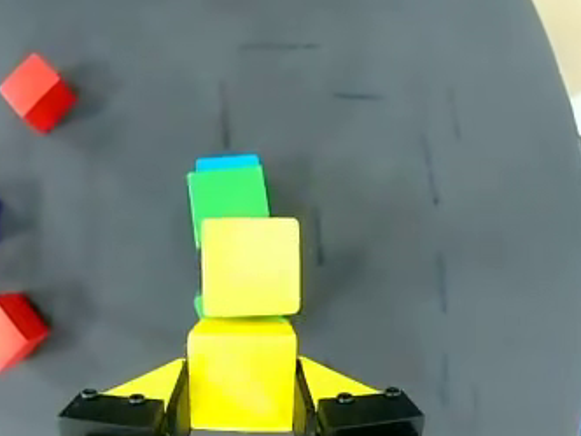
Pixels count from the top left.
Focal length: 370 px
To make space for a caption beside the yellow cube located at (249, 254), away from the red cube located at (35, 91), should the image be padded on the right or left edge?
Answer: right
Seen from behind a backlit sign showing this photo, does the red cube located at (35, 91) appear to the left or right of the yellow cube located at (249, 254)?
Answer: right
